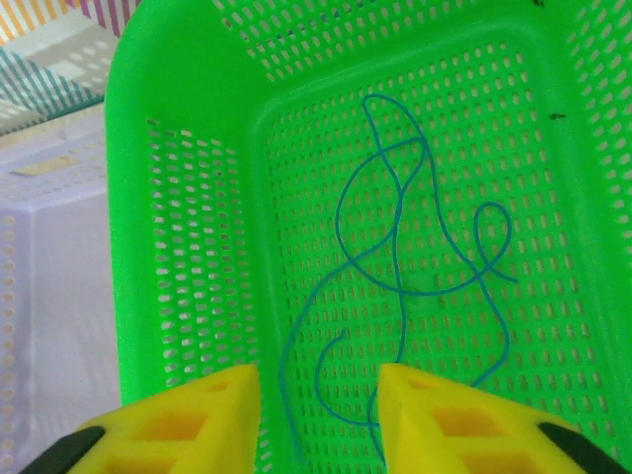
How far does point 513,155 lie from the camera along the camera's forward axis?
210 mm

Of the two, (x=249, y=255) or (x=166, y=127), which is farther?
(x=249, y=255)

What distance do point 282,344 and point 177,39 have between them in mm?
194

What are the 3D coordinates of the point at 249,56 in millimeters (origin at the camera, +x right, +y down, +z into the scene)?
(-38, -111, 237)

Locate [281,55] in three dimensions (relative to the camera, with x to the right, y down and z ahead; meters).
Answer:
(-0.018, -0.115, 0.242)

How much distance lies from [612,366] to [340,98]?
21.1 centimetres

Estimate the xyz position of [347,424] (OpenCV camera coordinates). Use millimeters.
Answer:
(22, 115, 239)

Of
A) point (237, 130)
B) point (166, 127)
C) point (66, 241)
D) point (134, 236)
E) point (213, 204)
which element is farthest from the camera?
point (66, 241)

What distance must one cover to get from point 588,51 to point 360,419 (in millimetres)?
229

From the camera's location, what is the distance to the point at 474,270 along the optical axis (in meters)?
0.213

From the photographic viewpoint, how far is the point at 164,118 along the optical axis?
0.740 feet

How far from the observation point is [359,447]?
0.771ft

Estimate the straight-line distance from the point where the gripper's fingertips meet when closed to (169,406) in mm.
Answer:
35

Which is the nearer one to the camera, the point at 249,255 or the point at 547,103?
the point at 547,103

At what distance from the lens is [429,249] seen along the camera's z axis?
0.738 ft

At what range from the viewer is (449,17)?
219mm

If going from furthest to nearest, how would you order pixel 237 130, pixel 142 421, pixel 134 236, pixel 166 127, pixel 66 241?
pixel 66 241, pixel 237 130, pixel 166 127, pixel 134 236, pixel 142 421

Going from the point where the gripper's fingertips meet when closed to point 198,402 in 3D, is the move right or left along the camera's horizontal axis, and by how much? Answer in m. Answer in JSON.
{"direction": "left", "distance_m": 0.023}

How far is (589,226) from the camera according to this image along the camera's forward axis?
19.1 centimetres

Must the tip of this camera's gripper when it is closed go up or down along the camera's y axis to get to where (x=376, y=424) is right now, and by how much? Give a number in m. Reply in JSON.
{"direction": "down", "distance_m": 0.076}

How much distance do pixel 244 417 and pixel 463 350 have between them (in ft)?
0.556

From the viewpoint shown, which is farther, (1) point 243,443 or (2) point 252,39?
(2) point 252,39

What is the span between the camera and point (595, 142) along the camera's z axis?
18.6 cm

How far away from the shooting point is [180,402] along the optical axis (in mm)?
73

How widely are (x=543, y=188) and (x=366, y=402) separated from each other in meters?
0.157

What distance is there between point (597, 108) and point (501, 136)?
44 millimetres

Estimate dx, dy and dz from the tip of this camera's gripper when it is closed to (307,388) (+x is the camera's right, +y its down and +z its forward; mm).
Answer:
(-4, 63, 159)
